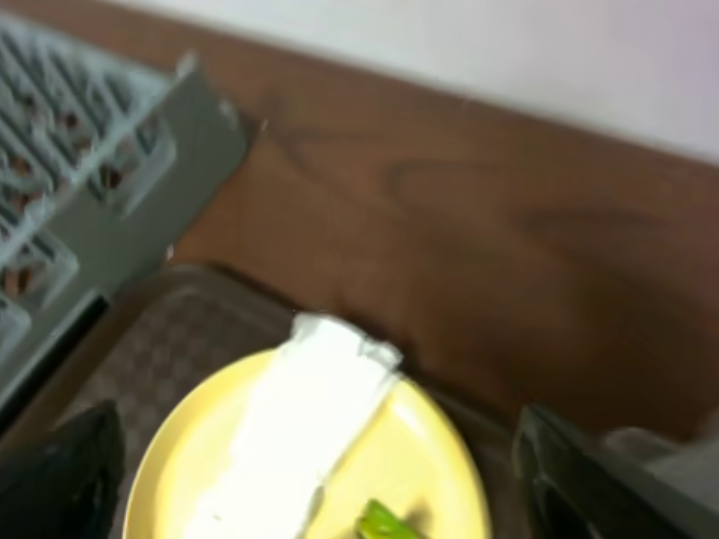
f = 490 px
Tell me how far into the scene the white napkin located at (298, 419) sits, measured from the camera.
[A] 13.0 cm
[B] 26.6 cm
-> B
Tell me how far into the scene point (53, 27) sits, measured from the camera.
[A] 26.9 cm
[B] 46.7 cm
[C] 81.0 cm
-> B
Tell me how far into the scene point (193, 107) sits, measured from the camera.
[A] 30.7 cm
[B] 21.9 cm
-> A
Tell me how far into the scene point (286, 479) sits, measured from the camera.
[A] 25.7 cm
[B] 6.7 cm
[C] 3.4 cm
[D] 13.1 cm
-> A
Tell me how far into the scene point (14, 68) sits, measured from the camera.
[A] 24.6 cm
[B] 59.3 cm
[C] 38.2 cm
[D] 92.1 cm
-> C
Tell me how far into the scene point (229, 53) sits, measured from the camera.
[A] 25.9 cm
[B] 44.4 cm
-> B
